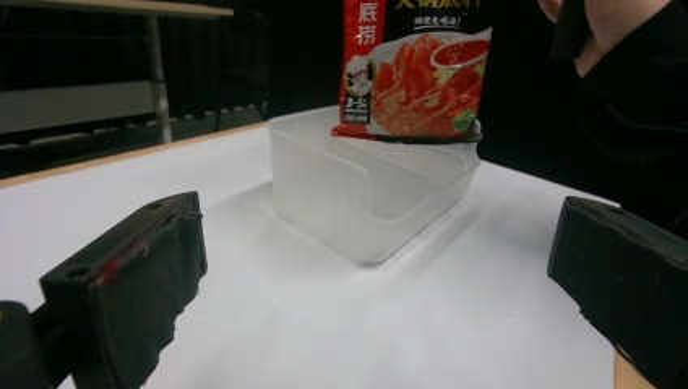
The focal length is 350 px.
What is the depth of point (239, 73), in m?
1.860
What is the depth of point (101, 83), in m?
1.824
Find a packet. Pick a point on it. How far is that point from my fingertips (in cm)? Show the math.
Where the fingertips would meet: at (374, 218), depth ≈ 11.4 cm
Packet: at (416, 41), depth ≈ 33.3 cm
Forward = object depth - fingertip depth = 33.3 - 11.4 = 21.9 cm
Right of the fingertips ≈ 5.8 cm
Down from the fingertips ≈ -15.3 cm
Total distance = √(forward² + right² + down²) = √(21.9² + 5.8² + (-15.3)²) = 27.3 cm
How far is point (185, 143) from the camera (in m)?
0.495
